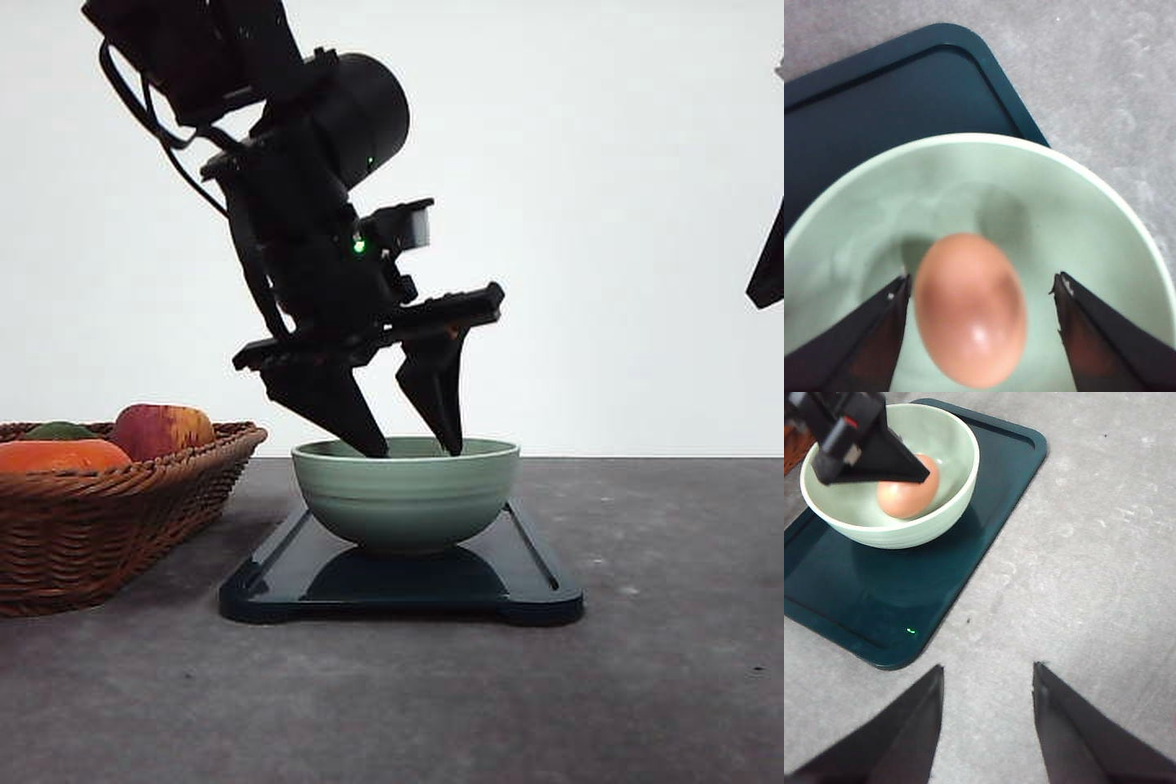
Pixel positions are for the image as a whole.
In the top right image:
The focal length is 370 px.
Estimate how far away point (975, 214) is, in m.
0.171
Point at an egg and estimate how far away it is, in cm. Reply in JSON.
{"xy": [970, 309], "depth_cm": 12.1}
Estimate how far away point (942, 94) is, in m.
0.197
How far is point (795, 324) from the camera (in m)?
0.123
